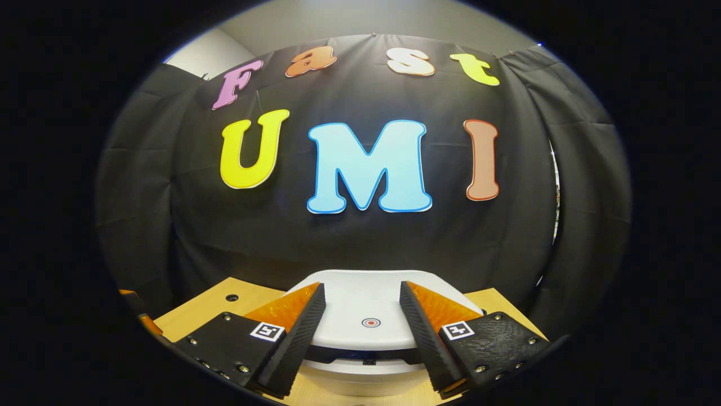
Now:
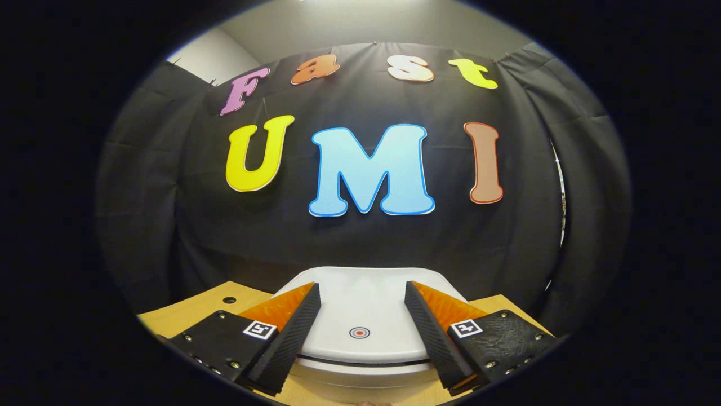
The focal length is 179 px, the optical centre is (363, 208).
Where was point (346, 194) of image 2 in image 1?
[345, 191]
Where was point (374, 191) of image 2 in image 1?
[372, 188]
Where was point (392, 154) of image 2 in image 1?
[391, 150]
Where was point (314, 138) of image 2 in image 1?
[311, 134]
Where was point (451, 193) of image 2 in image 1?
[448, 190]
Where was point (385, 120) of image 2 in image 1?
[384, 115]
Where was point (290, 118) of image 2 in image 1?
[286, 113]
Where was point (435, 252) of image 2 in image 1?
[431, 247]
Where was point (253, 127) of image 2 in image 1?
[247, 122]
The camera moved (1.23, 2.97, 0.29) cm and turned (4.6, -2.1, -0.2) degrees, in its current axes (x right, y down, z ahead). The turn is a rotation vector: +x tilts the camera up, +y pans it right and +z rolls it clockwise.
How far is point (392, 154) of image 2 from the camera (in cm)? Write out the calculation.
Same point in image 1: (391, 150)
Lens distortion: too large to triangulate
Depth by eye ~ 45.3 cm
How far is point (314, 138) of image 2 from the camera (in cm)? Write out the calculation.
Same point in image 1: (311, 134)
Lens distortion: too large to triangulate
Depth by eye ~ 48.2 cm
